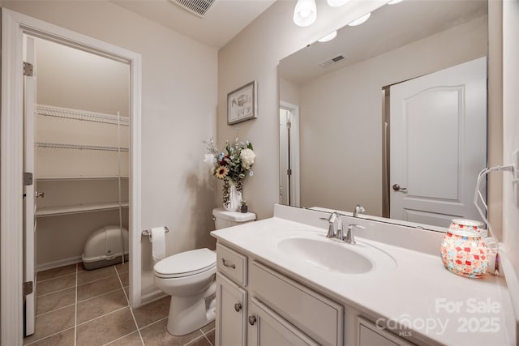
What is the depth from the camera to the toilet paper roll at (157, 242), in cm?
169.3
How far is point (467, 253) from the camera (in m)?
0.65
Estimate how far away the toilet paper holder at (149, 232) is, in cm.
170.7
